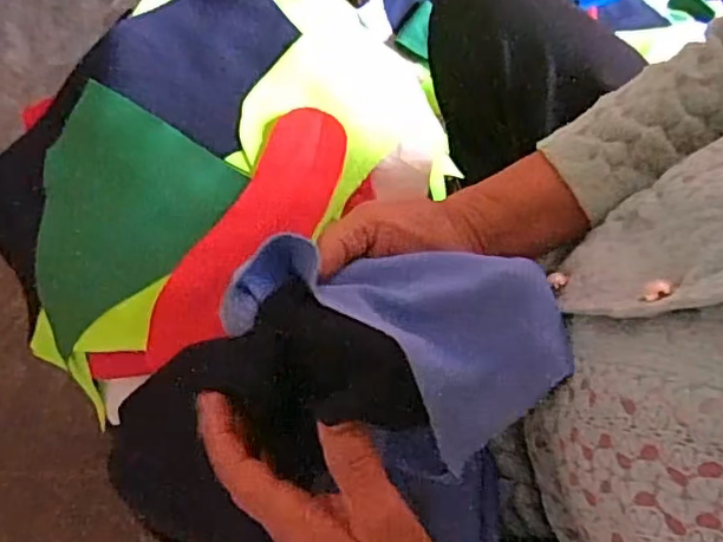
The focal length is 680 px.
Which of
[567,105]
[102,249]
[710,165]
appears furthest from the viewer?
[567,105]

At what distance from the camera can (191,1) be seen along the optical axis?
0.527 metres

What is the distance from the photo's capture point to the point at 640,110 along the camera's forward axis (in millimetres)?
380

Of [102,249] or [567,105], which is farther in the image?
[567,105]

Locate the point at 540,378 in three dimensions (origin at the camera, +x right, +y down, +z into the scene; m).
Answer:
(0.091, 0.054, 0.341)

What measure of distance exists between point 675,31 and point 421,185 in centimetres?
59.5

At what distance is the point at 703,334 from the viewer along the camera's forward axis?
0.255 meters

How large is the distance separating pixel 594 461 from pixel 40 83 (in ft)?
3.309

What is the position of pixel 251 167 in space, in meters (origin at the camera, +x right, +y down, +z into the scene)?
(-0.079, -0.075, 0.493)

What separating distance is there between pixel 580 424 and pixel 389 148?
261 millimetres

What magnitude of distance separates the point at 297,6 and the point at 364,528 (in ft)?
1.331

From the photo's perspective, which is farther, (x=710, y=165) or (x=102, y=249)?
(x=102, y=249)

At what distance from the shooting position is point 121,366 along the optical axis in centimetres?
47.6

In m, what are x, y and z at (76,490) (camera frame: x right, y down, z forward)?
(-0.362, 0.281, 0.865)

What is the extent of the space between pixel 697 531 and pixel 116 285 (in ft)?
1.298

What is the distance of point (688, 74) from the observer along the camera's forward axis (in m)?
0.379

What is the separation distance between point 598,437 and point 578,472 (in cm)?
2.5

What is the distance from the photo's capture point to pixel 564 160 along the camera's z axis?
1.274 ft

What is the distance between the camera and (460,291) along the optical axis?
351 millimetres

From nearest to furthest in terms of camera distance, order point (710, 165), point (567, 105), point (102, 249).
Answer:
point (710, 165), point (102, 249), point (567, 105)

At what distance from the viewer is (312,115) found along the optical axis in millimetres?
497

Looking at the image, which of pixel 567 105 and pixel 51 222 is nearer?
pixel 51 222

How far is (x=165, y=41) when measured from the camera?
20.55 inches
